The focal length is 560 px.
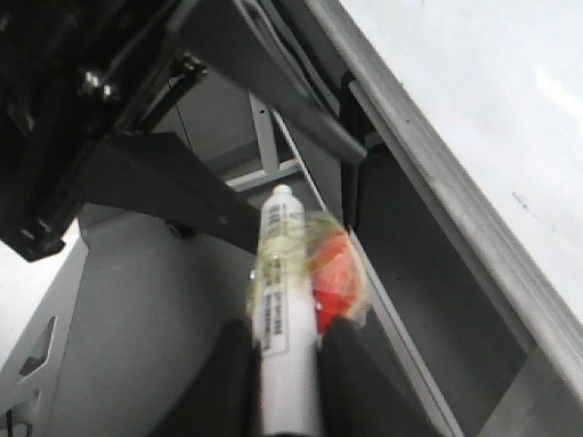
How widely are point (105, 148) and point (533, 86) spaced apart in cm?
20.2

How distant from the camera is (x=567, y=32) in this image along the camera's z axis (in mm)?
258

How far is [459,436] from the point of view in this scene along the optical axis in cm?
58.5

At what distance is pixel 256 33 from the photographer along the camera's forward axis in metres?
0.159

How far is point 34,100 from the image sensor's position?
6.61 inches

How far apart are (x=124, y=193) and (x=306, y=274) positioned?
8.2cm

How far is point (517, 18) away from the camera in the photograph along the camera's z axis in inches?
11.00

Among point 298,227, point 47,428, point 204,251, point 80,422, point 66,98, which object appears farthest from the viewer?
point 204,251

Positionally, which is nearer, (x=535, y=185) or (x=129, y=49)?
(x=129, y=49)

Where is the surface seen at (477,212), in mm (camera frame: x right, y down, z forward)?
(93, -3, 280)

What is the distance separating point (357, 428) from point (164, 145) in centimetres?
12.5

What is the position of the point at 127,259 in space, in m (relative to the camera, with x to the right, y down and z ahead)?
(-0.406, 0.101, 1.384)

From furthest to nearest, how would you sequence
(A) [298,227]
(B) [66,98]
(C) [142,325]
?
1. (C) [142,325]
2. (B) [66,98]
3. (A) [298,227]

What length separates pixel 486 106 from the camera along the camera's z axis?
28.6cm

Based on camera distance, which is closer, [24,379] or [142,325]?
[24,379]

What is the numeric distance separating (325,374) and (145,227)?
1390 millimetres

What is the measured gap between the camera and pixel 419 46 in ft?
1.075

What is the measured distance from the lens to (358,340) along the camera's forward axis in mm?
106

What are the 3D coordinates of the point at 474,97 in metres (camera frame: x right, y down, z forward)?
(0.095, -0.063, 0.293)

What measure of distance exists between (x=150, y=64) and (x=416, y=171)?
0.612 ft

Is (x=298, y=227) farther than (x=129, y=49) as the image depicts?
No

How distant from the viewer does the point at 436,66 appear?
0.315 metres

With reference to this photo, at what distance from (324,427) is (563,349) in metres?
0.190
